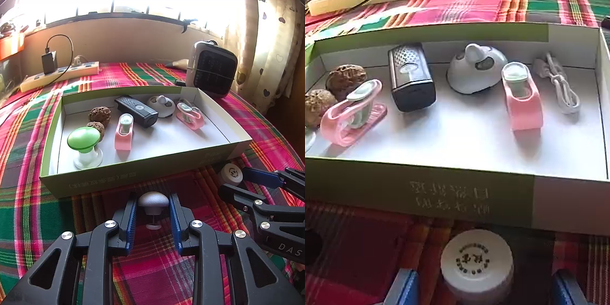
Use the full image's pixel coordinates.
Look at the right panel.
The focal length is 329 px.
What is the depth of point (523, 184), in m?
0.12
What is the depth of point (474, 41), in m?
0.22
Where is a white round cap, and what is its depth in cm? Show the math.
Location: (478, 266)
Edges: (442, 276), (513, 261)
Size in the image = sqrt((513 - 442)**2 + (276 - 261)**2) = 73 px
Actual size ~ 2.6 cm
Distance from the camera = focal length * actual size / size in the image = 329 * 2.6 / 73 = 11.7 cm
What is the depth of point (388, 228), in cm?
15.3
